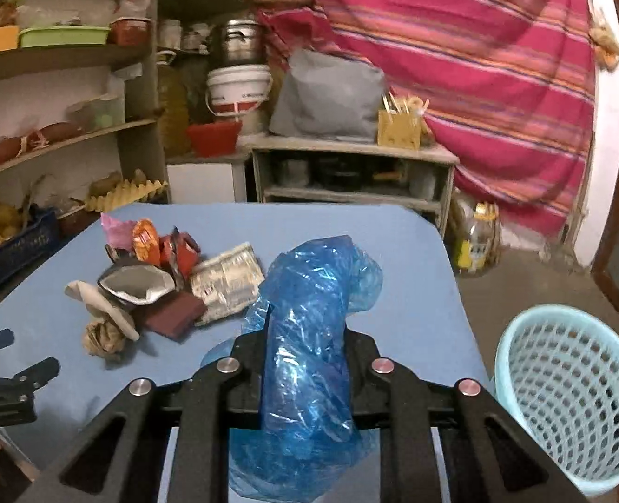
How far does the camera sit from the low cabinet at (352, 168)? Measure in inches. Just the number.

42.3

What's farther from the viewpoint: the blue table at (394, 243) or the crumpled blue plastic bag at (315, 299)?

blue table

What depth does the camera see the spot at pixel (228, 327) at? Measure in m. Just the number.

0.293

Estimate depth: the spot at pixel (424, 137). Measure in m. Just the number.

1.027

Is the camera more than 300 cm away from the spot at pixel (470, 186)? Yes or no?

No.

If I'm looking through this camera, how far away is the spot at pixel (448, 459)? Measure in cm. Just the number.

5.8

